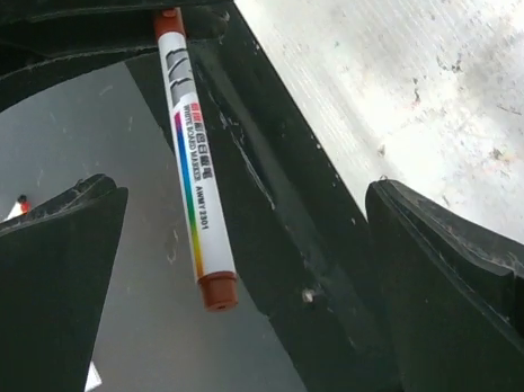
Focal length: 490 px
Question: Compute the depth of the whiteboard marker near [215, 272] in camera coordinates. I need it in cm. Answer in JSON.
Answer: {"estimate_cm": 12.8}

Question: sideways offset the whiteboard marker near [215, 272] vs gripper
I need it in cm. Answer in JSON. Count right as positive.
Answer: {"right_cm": -0.7}

